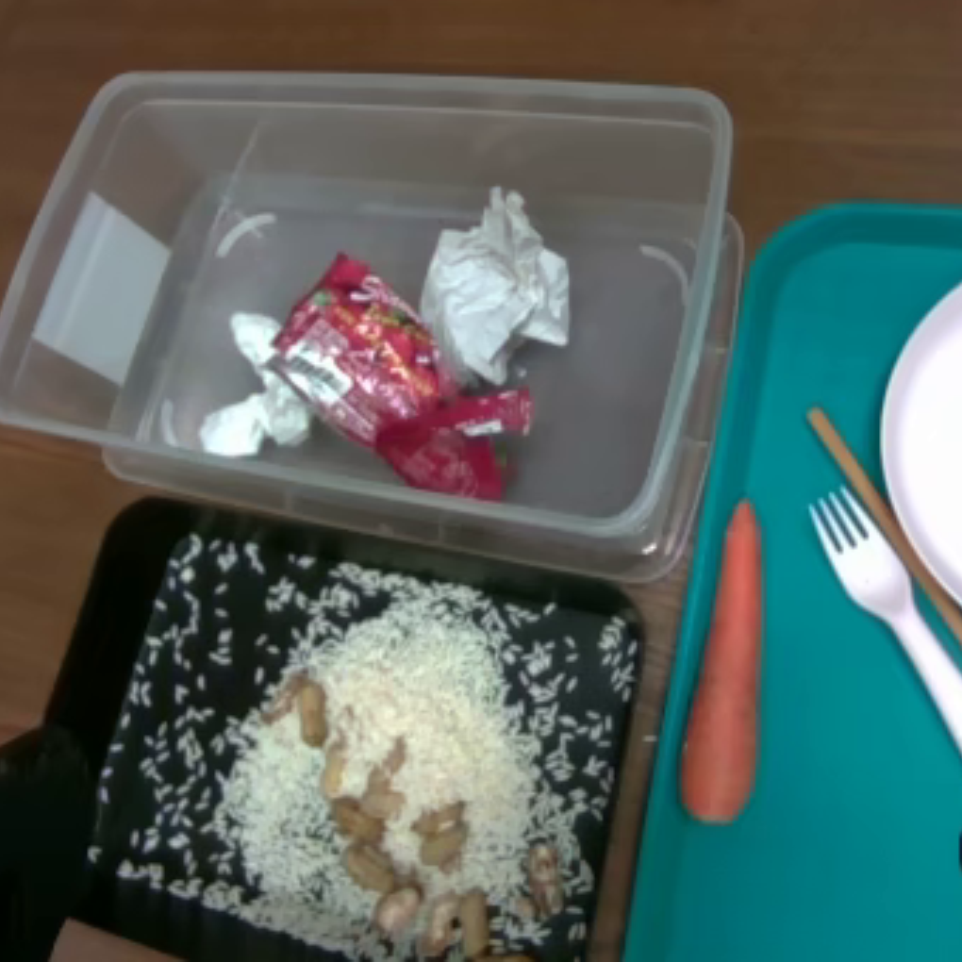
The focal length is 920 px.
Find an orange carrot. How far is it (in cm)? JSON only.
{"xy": [728, 694], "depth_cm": 36.8}
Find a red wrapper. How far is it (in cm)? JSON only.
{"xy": [363, 366], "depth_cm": 42.2}
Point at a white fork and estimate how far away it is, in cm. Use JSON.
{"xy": [864, 564], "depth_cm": 38.3}
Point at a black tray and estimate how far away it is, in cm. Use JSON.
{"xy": [154, 918], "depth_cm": 41.9}
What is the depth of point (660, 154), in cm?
39.8
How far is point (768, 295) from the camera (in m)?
0.432
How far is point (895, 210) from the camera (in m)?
0.419
